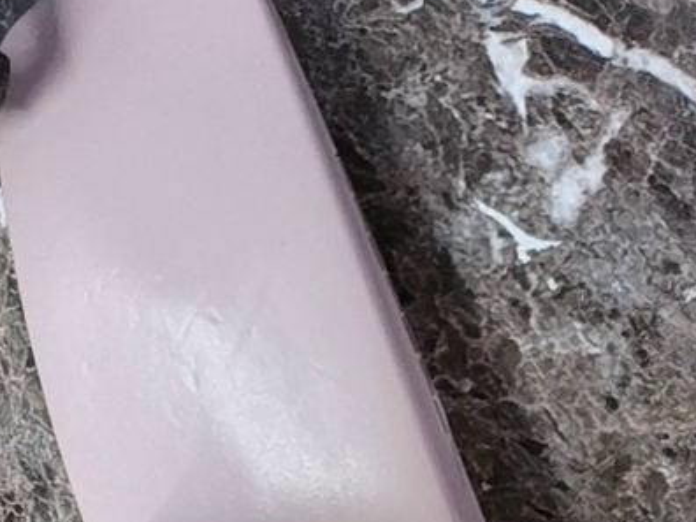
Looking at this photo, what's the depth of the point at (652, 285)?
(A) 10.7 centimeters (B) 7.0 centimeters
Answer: (A) 10.7 centimeters
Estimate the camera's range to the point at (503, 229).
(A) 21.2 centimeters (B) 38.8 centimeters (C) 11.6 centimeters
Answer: (C) 11.6 centimeters
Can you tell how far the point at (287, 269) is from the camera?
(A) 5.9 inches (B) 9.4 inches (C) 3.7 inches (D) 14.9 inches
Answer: (C) 3.7 inches
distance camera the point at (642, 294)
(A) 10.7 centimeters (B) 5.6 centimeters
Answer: (A) 10.7 centimeters
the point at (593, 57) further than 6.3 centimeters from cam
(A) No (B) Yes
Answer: (B) Yes
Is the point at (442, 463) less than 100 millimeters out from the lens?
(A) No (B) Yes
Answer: (B) Yes
